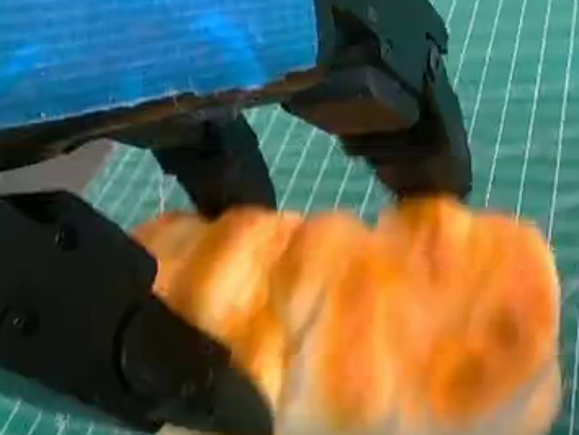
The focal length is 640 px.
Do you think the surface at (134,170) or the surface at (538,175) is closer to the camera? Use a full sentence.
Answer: Of the surface at (134,170) and the surface at (538,175), nearest the camera position is the surface at (538,175).
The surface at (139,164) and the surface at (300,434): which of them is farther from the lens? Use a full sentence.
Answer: For the surface at (139,164) versus the surface at (300,434), the deeper object is the surface at (139,164).
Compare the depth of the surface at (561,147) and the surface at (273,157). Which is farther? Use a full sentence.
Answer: In terms of distance to the camera, between the surface at (561,147) and the surface at (273,157) the larger belongs to the surface at (273,157).
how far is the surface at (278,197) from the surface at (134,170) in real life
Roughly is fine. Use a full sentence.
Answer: The estimated distance from the surface at (278,197) to the surface at (134,170) is 69 millimetres.
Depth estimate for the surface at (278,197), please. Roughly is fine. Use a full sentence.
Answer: The distance from the camera to the surface at (278,197) is 224 millimetres.
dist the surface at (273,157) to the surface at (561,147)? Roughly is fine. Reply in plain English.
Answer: Straight-line distance, the surface at (273,157) to the surface at (561,147): 99 millimetres.
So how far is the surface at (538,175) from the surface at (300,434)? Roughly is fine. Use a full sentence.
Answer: The surface at (538,175) and the surface at (300,434) sit about 113 millimetres from each other.
